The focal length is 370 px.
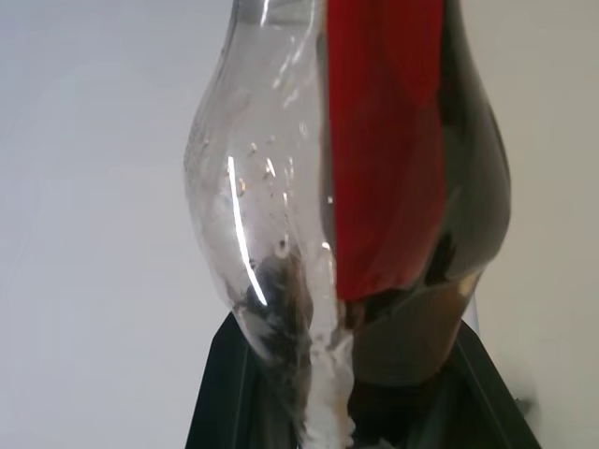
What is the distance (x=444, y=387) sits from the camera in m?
0.067

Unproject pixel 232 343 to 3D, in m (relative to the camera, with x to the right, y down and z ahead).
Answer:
(-0.012, 0.022, 0.069)

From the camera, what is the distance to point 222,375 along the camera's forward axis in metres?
0.063

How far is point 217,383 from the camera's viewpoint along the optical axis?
0.204 ft

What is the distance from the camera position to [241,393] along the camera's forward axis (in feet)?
0.197

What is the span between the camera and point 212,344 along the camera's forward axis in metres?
0.073

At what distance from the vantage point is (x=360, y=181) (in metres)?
0.094

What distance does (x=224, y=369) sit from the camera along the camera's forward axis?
64mm

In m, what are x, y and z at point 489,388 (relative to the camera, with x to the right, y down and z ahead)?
(0.034, 0.029, 0.064)

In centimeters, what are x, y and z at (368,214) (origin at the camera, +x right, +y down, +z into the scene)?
(1.8, -0.3, 9.4)

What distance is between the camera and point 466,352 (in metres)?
0.070

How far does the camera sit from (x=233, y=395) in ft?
0.196
